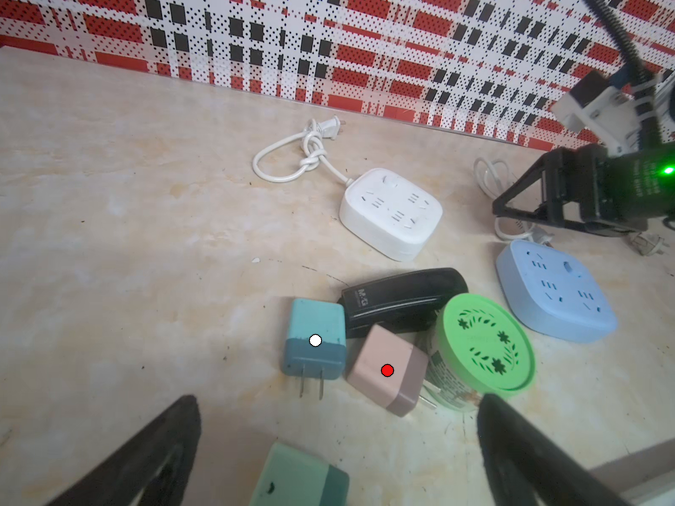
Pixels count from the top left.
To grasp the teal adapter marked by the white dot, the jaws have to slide left.
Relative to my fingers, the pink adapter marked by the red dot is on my right.
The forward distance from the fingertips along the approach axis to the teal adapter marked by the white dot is 8.4 centimeters.
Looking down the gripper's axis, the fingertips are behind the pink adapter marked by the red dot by 7.5 centimeters.
